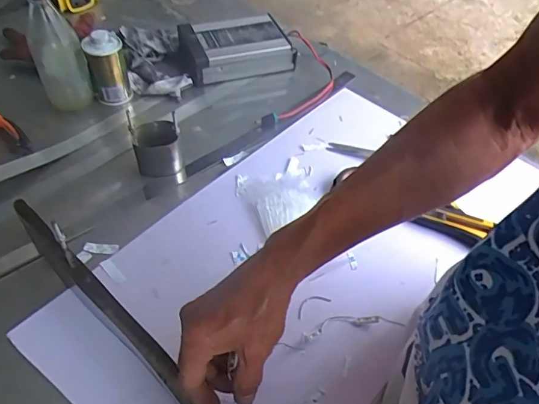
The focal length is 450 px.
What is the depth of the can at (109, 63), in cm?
69.3
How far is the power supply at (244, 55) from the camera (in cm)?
77.9
